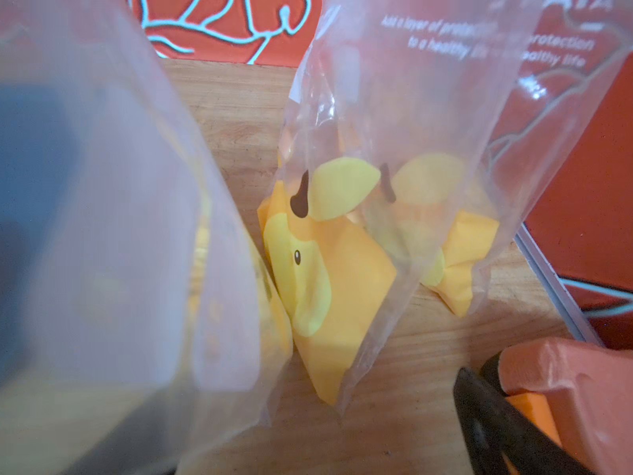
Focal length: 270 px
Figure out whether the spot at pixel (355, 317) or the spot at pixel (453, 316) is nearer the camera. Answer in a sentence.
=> In the comparison between the spot at pixel (453, 316) and the spot at pixel (355, 317), the closer to the camera is the spot at pixel (355, 317).
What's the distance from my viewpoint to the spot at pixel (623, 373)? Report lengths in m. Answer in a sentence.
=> The distance between the lens and the spot at pixel (623, 373) is 0.121 meters.
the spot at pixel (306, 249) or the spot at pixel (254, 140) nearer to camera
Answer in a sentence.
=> Measured from the camera, the closer of the spot at pixel (306, 249) and the spot at pixel (254, 140) is the spot at pixel (306, 249).
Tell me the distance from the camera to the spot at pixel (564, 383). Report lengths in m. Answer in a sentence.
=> The spot at pixel (564, 383) lies at roughly 0.115 meters from the camera.
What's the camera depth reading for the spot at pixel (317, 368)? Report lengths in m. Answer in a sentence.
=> Looking through the camera, the spot at pixel (317, 368) is about 0.135 meters away.
